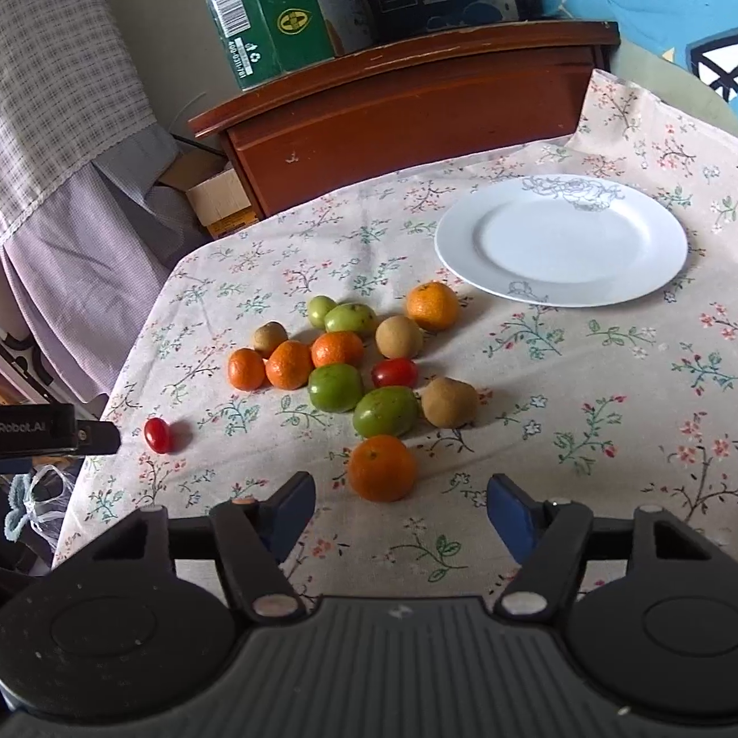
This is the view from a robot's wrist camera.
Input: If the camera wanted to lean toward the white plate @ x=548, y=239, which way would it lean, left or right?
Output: right
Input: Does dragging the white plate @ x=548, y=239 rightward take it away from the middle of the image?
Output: yes
